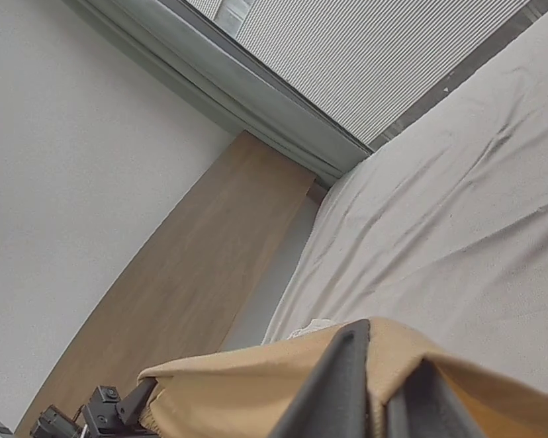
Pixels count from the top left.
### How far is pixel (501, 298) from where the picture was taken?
Its depth is about 0.38 m.

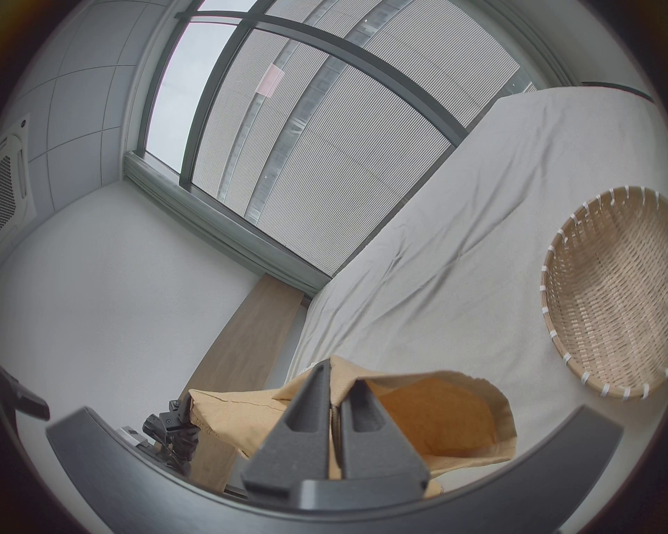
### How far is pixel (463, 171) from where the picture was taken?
Its depth is about 0.59 m.

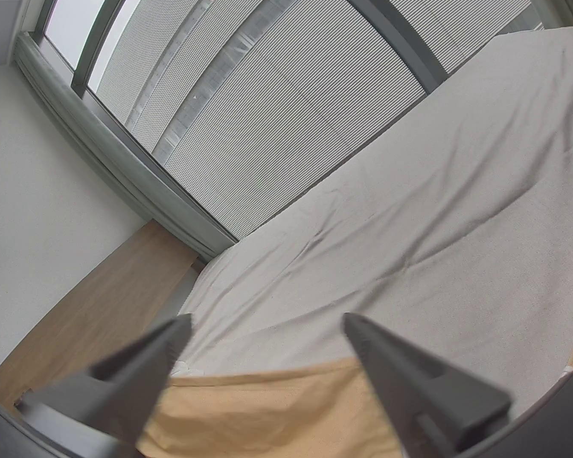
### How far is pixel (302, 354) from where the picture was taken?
Its depth is about 0.35 m.

